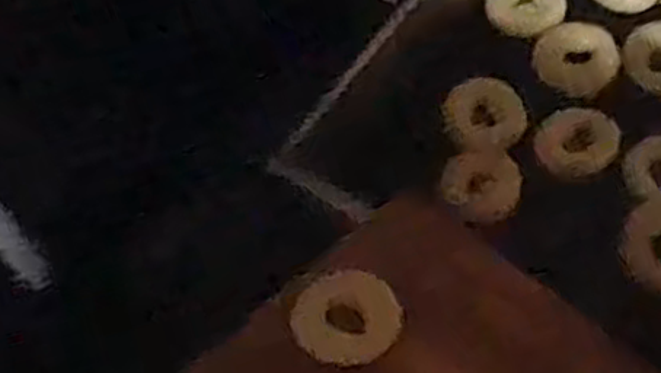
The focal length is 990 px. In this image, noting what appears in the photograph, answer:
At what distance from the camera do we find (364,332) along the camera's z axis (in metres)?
0.676

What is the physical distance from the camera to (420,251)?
28.13 inches

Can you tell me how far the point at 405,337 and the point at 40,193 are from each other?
338 millimetres

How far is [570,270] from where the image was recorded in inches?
32.90

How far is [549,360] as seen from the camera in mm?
660

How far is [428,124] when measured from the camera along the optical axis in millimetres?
933

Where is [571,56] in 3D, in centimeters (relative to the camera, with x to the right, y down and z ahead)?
(23.4, -12.6, 93.4)

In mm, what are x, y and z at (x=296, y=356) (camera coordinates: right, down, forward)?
(-20, 109, 662)

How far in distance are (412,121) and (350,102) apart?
6.3cm

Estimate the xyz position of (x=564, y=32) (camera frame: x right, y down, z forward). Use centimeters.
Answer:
(22.7, -15.0, 93.7)

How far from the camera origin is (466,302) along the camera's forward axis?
0.688 m

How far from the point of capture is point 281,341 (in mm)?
669

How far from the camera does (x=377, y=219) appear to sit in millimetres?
730

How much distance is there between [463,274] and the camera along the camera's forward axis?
2.299 feet
